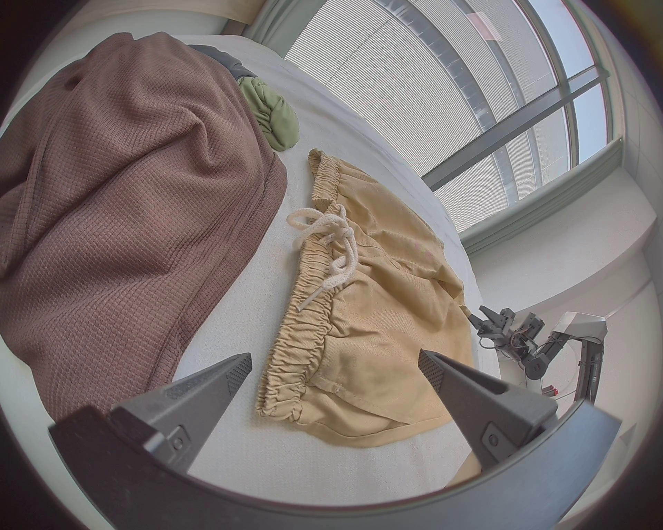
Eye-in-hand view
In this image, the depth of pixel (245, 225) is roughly 0.129 m.
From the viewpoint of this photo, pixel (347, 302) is 0.138 m away.
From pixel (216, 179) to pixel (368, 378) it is 0.179 m.
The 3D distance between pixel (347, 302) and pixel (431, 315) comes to 0.182 m.
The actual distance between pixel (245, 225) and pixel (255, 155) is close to 0.073 m.
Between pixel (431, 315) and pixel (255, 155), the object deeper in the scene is pixel (431, 315).
